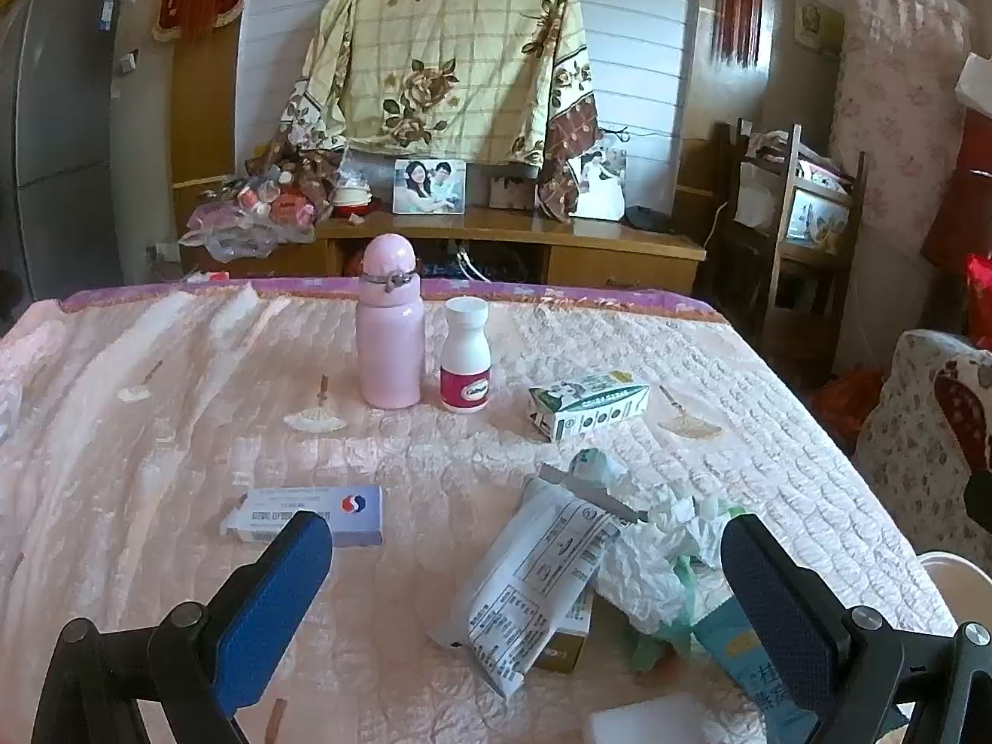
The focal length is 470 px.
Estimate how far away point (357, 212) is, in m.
1.395
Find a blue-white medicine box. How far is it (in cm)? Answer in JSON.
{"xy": [340, 504], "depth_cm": 31.2}
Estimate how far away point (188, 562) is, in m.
0.257
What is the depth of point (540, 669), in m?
0.239
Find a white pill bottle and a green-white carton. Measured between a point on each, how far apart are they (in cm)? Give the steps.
White pill bottle: pixel (465, 359), depth ≈ 42.8 cm
Green-white carton: pixel (589, 404), depth ≈ 42.7 cm
Gap across the image ≈ 12.2 cm
Depth gap = 42.8 - 42.7 = 0.1 cm
Distance = √(gap across the image² + depth gap²) = √(12.2² + 0.1²) = 12.2 cm
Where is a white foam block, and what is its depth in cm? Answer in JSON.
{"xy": [646, 736], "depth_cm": 17.8}
